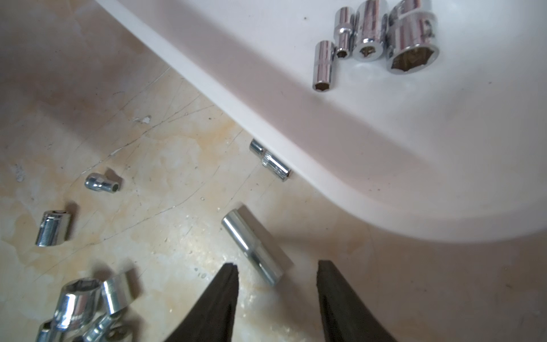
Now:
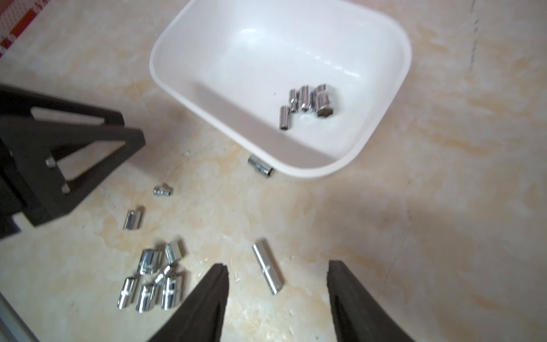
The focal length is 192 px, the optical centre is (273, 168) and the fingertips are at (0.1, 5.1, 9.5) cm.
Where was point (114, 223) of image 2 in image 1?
[32, 226]
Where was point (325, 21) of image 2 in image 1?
out of view
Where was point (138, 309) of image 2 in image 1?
out of view
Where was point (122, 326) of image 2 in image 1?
out of view
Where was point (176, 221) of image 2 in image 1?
[127, 236]
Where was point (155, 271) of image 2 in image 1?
[87, 321]
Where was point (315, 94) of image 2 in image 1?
[394, 18]
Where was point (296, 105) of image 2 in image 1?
[350, 40]
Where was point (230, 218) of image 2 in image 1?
[215, 242]
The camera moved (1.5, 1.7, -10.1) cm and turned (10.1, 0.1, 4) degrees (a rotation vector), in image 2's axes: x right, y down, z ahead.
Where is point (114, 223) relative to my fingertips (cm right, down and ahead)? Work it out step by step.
Same point in image 1: (32, 226)
Lens distortion: small
With the camera's turn undone = (32, 226) rotated by (-10.1, -0.1, -4) degrees = (17, 284)
Parallax in x = 17 - 114 = -97 px
Pixels from centre = 17 - 273 = -256 px
Depth = (focal length * move right - pixels from centre * move ahead) / parallax = (192 * 1.5 - (-256) * (-10.1)) / (-97) = (288 - 2585.6) / (-97) = -2297.6 / (-97) = 23.7 cm
Right of the camera ~ -19.8 cm
Down from the camera ~ 6.3 cm
Offset = (right, down, depth) - fingertips = (-19.8, 6.3, 23.7) - (0.1, 5.1, 9.5) = (-19.9, 1.2, 14.2) cm
Between the fingers? no
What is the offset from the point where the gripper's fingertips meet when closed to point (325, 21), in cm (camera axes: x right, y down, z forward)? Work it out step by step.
Same point in image 1: out of view, so can't triangulate
Depth ~ 21.0 cm
Right of the camera ~ 5.6 cm
Down from the camera ~ -15.0 cm
Offset = (right, down, depth) - fingertips = (5.6, -15.0, 21.0) - (0.1, 5.1, 9.5) = (5.5, -20.1, 11.5) cm
Between the fingers? no
